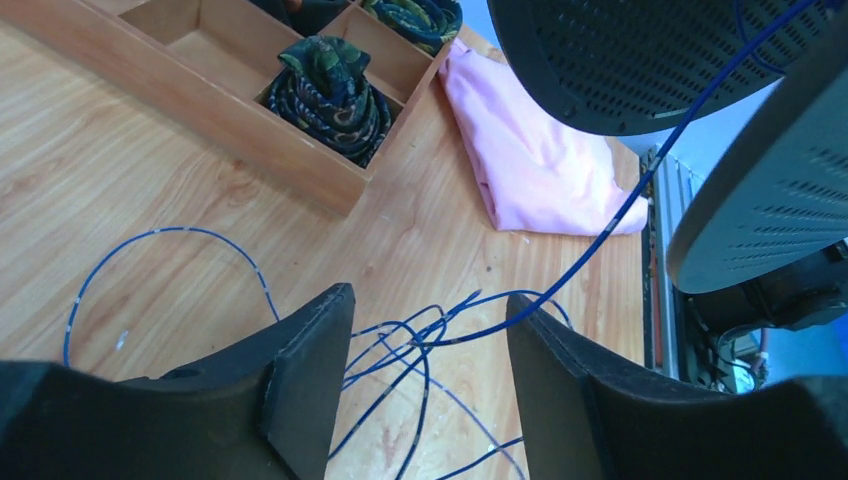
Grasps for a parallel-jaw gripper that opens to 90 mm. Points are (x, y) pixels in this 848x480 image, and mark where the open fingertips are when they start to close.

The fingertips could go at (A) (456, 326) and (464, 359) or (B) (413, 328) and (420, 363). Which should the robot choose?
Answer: A

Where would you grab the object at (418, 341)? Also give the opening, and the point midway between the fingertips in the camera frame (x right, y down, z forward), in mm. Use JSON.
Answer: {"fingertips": [[442, 328], [445, 359]], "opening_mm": 22, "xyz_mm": [8, 67, 292]}

